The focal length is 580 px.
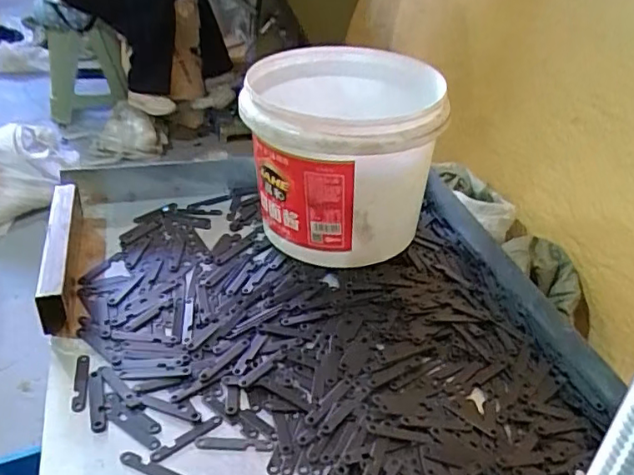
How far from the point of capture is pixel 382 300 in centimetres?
51.3

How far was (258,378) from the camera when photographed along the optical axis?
43.6 cm

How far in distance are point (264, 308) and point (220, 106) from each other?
2082 mm

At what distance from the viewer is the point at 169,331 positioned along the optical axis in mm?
472

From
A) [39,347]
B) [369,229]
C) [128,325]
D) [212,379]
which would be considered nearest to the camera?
[212,379]

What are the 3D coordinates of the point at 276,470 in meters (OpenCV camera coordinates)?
(-0.026, 0.152, 0.378)

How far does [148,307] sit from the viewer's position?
0.493 meters

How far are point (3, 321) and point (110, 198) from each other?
3.728 feet

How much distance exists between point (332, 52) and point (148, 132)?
183.2 cm

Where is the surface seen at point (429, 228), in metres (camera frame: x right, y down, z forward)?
(0.121, -0.009, 0.615)

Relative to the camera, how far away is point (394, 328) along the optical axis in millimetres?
493

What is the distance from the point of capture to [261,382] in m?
0.434

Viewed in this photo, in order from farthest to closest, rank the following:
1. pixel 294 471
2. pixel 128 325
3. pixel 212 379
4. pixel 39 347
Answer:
pixel 39 347 > pixel 128 325 > pixel 212 379 > pixel 294 471

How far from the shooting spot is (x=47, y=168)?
6.288ft

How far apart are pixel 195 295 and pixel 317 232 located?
121 millimetres

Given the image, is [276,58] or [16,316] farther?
[16,316]

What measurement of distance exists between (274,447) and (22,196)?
1.796 meters

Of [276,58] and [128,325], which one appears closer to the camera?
[128,325]

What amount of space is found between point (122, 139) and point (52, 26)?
28.60 inches

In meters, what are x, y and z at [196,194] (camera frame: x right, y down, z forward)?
(-0.135, -0.048, 0.652)

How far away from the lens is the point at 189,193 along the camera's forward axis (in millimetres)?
655

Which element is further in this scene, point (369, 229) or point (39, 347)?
point (39, 347)

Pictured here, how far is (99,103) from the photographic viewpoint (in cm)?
246.8
